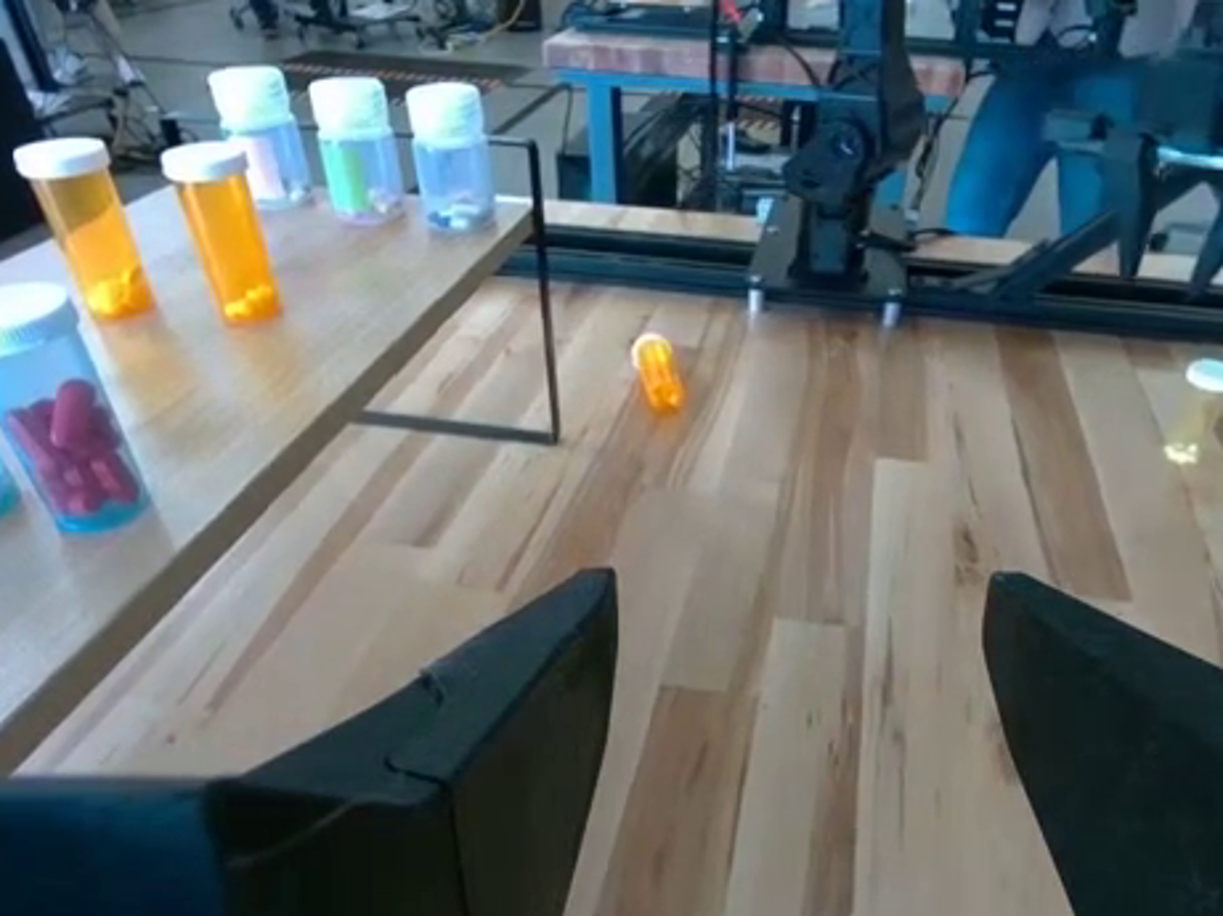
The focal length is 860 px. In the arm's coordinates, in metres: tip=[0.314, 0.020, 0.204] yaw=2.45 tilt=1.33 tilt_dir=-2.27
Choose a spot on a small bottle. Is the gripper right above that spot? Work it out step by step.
Small bottle: pixel (64, 163)
Going straight down, the gripper lands: below the image
Error right in the image ≈ -0.250 m
Error up in the image ≈ 0.228 m
Image right, in the arm's axes = (cos(yaw), sin(yaw)) = (cos(2.45), sin(2.45)) = (-0.770, 0.638)
Image up, in the arm's axes = (-sin(yaw), cos(yaw)) = (-0.638, -0.770)
Move = error right × image right + error up × image up = -0.250 × (-0.770, 0.638) + 0.228 × (-0.638, -0.770) = (0.047, -0.335) m
New position = tip + move = (0.314, 0.020) + (0.047, -0.335) = (0.361, -0.315) m
Distance to move = √(0.047² + (-0.335)²) = 0.338 m
Lined up (within 0.02 m)? 0.338 ≥ 0.02, so no
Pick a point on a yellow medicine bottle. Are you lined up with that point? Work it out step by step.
Yellow medicine bottle: pixel (208, 163)
Going straight down, the gripper lands: below the image
Error right in the image ≈ -0.199 m
Error up in the image ≈ 0.228 m
Image right, in the arm's axes = (cos(yaw), sin(yaw)) = (cos(2.45), sin(2.45)) = (-0.770, 0.638)
Image up, in the arm's axes = (-sin(yaw), cos(yaw)) = (-0.638, -0.770)
Move = error right × image right + error up × image up = -0.199 × (-0.770, 0.638) + 0.228 × (-0.638, -0.770) = (0.008, -0.303) m
New position = tip + move = (0.314, 0.020) + (0.008, -0.303) = (0.322, -0.283) m
Distance to move = √(0.008² + (-0.303)²) = 0.303 m
Lined up (within 0.02 m)? 0.303 ≥ 0.02, so no
